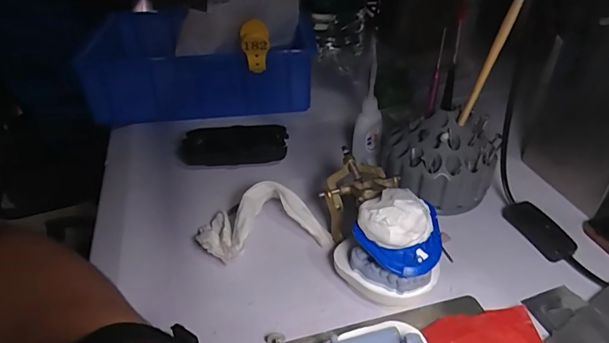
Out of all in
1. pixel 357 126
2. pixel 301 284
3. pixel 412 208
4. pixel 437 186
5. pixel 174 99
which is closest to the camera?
pixel 412 208

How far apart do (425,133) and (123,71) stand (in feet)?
1.221

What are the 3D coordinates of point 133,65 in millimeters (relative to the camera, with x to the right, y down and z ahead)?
(-204, -127, 509)

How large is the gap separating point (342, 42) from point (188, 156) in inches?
13.33

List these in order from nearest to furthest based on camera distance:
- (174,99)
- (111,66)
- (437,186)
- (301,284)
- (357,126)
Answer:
(301,284) → (437,186) → (357,126) → (111,66) → (174,99)

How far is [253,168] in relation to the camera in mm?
468

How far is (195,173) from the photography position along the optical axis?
465 mm

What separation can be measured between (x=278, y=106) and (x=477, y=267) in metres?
0.314

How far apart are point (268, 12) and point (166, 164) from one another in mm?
235

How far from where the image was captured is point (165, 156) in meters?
0.485

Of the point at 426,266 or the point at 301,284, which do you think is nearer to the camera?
the point at 426,266

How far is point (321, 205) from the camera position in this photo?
41.7cm

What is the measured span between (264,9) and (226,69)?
0.090 m

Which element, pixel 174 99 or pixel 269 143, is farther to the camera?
pixel 174 99

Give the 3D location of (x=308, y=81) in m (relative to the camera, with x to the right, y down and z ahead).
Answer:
(0.005, -0.116, 0.549)

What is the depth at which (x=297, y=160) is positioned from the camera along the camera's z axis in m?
0.479

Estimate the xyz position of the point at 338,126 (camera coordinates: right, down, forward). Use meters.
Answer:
(0.041, -0.055, 0.524)

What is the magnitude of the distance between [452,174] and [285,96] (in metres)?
0.255

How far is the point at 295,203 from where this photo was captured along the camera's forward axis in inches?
14.74

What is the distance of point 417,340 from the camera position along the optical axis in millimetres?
266

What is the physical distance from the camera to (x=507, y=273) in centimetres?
38.2

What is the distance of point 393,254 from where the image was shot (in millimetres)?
301

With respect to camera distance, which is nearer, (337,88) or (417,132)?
(417,132)
